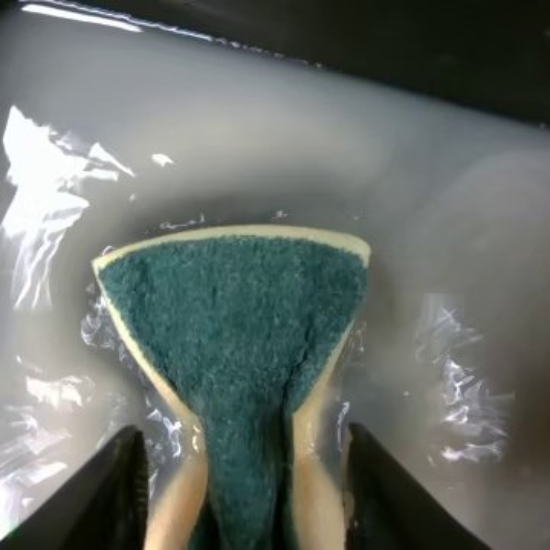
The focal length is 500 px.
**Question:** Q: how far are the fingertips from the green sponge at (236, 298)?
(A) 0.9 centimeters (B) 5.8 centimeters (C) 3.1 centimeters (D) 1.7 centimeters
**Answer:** (C) 3.1 centimeters

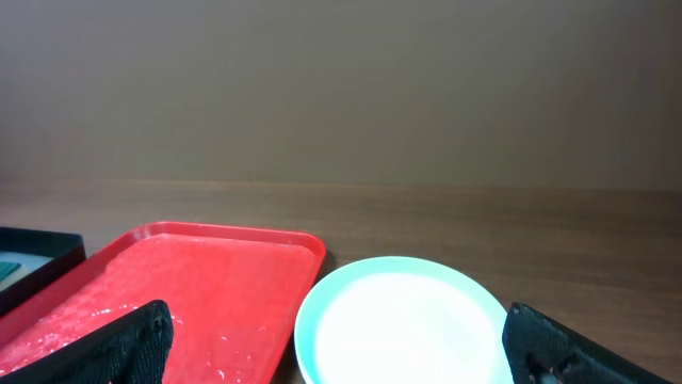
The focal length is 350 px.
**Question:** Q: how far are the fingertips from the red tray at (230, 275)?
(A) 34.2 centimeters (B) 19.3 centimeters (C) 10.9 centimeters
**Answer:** (A) 34.2 centimeters

